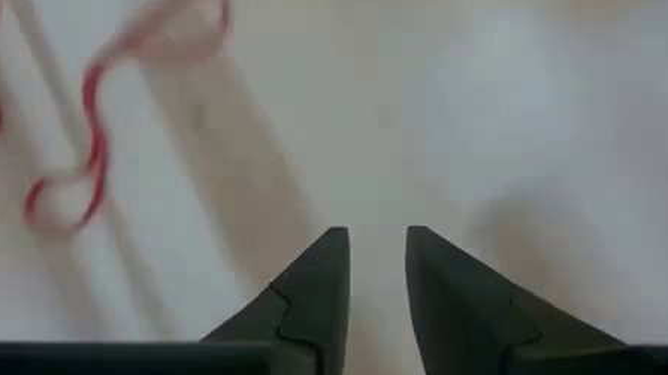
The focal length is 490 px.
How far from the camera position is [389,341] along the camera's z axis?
192 mm

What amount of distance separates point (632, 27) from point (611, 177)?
0.061 m

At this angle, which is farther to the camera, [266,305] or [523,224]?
[523,224]

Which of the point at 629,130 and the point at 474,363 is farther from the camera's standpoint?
the point at 629,130

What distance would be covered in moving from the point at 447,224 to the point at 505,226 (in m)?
0.022

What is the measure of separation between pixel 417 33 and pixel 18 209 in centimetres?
19.5

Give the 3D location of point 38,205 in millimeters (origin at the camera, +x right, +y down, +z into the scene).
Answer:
(-134, 8, 219)

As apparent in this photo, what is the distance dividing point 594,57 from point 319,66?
0.112 meters

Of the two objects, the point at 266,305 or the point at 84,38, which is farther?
the point at 84,38

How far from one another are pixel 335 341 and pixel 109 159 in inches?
6.98

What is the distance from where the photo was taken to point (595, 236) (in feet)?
0.607

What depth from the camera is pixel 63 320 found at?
212 millimetres

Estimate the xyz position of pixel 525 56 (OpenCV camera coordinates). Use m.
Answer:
(0.078, -0.054, 0.195)

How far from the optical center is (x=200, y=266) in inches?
8.09

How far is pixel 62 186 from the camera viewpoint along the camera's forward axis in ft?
0.716

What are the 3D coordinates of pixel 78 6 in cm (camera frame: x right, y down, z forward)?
(-12.2, -8.7, 22.7)

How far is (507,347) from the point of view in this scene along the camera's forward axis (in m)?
0.060

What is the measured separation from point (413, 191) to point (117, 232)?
12.9 cm

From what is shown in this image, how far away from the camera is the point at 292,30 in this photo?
210 mm

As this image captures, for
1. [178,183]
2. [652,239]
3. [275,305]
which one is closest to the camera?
[275,305]

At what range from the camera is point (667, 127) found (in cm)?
18.5

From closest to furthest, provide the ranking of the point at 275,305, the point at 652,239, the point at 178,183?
the point at 275,305 < the point at 652,239 < the point at 178,183

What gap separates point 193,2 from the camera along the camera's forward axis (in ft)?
0.717
